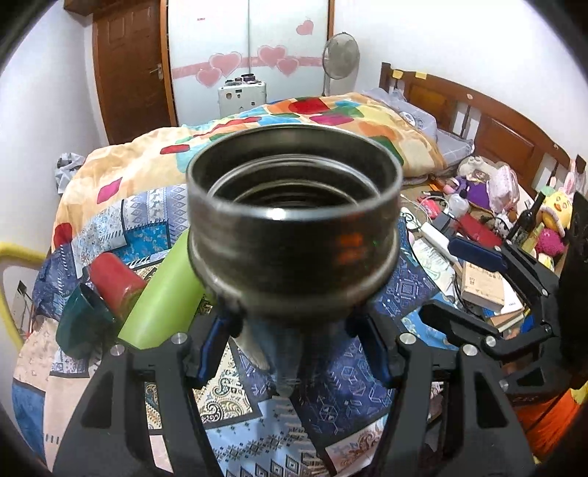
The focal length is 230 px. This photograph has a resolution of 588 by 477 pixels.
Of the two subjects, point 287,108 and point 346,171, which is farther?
point 287,108

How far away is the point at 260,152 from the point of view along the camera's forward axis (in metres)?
0.101

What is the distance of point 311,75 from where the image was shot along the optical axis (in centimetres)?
178.3

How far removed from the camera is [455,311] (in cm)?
9.6

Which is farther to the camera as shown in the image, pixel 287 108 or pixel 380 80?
pixel 380 80

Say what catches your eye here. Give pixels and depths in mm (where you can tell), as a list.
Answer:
- green bottle (165, 297): 190 mm
- dark green cup (81, 327)
- red cup (114, 283): 198 mm

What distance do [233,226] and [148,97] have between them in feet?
8.958

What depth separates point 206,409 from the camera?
0.514 feet

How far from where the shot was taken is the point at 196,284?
226mm

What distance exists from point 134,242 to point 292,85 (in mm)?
2029

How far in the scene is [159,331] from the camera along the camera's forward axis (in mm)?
166

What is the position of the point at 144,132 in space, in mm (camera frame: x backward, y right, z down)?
(-1943, -1704, -1183)

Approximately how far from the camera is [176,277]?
0.210m

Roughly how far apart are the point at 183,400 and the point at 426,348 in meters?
0.083

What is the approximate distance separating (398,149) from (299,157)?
83.7 centimetres

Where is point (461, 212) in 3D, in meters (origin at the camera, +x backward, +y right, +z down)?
(-0.549, 0.510, -0.073)

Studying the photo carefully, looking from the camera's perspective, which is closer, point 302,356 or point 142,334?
point 302,356

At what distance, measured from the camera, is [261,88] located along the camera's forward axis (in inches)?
55.59
